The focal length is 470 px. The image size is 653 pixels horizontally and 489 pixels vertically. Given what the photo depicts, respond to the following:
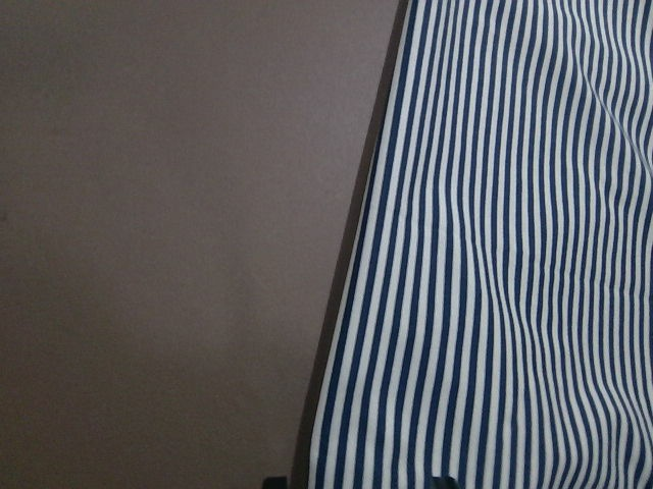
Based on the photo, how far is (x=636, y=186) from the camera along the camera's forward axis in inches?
9.53

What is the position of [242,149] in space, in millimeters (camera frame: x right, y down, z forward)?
(-32, -37, 180)

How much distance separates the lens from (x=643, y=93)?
0.259m

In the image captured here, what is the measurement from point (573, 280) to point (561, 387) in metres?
0.050

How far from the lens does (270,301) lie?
0.177 metres

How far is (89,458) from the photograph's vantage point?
15.1 cm

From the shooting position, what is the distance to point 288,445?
0.172m

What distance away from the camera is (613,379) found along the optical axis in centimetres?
22.3

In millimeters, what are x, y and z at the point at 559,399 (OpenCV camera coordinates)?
(103, 68, 210)

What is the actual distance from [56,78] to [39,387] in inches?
4.12

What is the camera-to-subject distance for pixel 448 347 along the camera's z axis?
19.6cm

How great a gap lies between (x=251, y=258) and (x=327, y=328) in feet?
0.130

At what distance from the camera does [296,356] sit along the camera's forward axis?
177 mm

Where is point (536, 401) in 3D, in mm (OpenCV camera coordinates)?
(90, 67, 205)

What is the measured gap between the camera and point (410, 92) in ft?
0.698

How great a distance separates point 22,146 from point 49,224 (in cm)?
2.8

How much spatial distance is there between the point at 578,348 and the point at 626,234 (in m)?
0.066

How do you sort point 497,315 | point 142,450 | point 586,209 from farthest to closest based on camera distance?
point 586,209 → point 497,315 → point 142,450

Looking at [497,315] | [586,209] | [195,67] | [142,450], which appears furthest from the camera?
[586,209]

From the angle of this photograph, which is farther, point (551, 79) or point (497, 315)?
point (551, 79)

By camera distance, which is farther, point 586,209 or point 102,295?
point 586,209

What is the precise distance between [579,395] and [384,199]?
4.97 inches

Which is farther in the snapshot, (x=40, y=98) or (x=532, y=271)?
(x=532, y=271)
